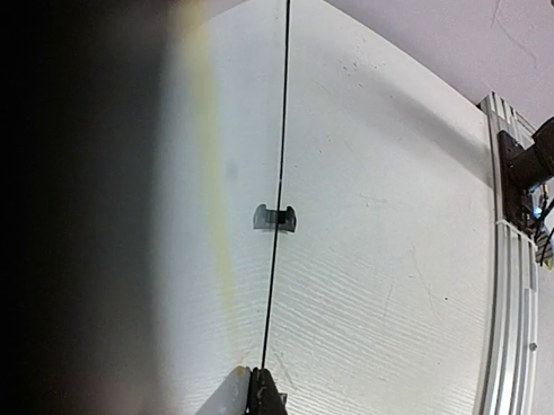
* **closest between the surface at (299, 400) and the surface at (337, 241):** The surface at (299, 400)
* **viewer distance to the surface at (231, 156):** 36.5 centimeters
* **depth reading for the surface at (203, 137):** 35.9 centimeters
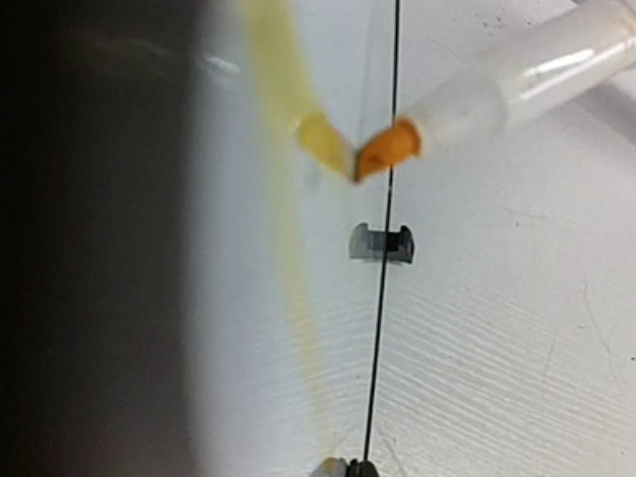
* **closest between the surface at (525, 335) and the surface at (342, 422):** The surface at (342, 422)
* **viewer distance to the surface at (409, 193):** 37.1 centimeters
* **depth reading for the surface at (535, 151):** 42.5 centimeters
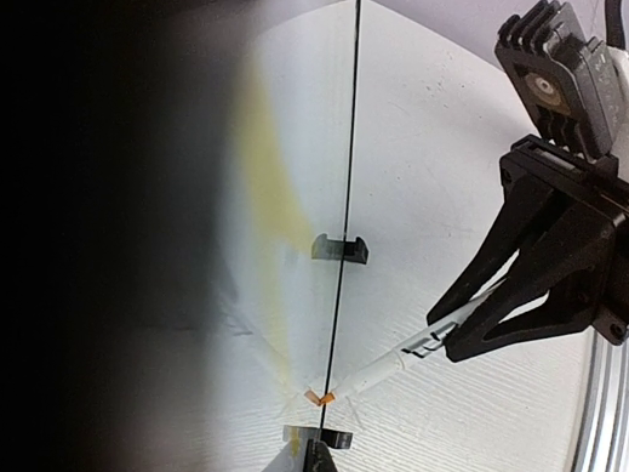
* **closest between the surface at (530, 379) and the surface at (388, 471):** The surface at (388, 471)
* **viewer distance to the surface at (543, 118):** 13.3 centimeters
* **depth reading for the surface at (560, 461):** 31.5 centimeters
